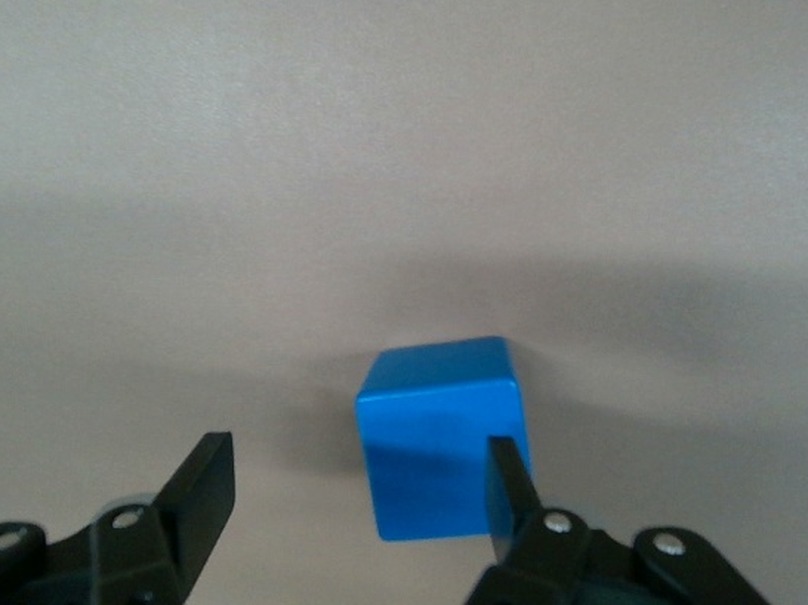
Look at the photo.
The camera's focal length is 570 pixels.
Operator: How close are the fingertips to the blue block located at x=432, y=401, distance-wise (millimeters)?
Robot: 26
